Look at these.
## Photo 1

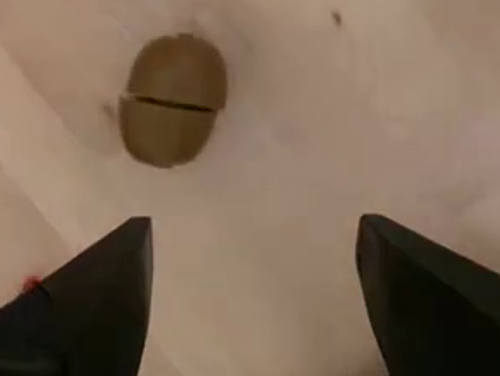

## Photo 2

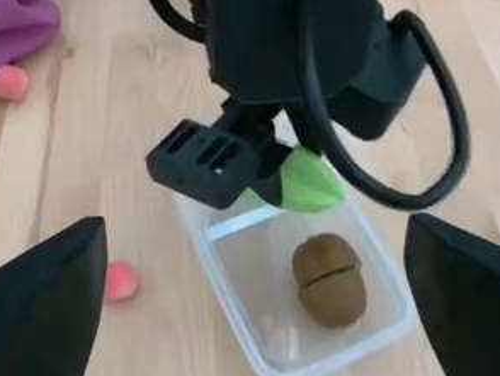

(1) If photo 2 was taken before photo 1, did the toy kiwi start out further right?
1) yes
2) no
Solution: 1
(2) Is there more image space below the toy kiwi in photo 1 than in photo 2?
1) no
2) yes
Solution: 2
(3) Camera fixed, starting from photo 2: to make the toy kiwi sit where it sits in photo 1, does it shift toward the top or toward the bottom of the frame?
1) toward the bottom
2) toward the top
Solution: 2
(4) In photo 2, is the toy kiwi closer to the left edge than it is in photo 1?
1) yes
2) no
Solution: 2
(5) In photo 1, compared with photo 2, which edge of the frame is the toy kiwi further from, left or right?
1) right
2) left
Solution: 1
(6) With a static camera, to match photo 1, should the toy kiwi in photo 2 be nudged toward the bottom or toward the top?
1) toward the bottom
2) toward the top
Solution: 2
